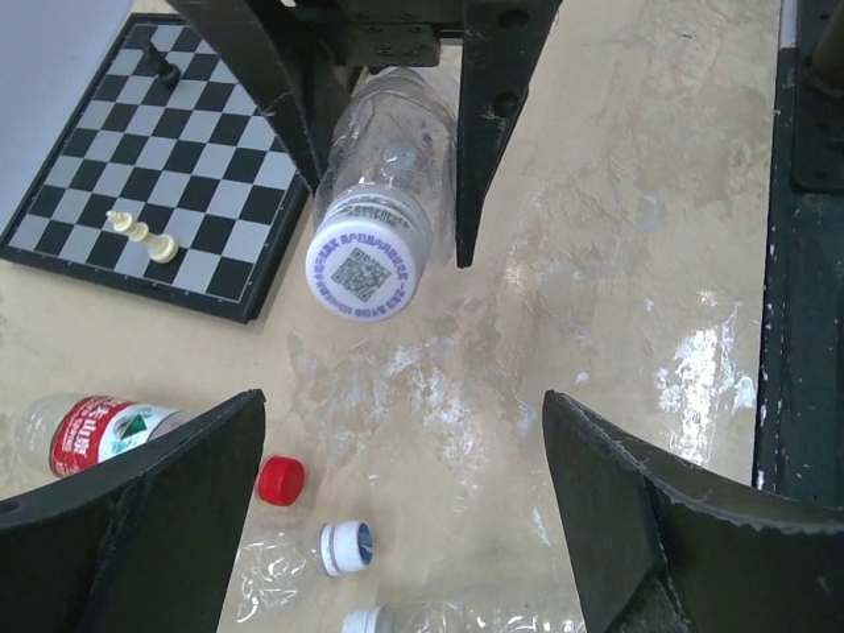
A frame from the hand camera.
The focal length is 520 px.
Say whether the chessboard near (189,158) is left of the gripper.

yes

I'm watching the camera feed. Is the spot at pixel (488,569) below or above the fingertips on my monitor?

In the 2D image, the spot at pixel (488,569) is below the fingertips.

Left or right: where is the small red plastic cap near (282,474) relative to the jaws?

Left for the small red plastic cap near (282,474).

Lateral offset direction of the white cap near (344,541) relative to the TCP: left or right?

Left.

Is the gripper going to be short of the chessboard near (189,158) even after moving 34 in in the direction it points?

no

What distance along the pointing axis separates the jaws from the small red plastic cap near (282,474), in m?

Still 0.070 m.

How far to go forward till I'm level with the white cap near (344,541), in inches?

Around 1.1 in forward.

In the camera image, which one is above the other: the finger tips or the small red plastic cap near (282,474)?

In the camera image, the finger tips are above the small red plastic cap near (282,474).

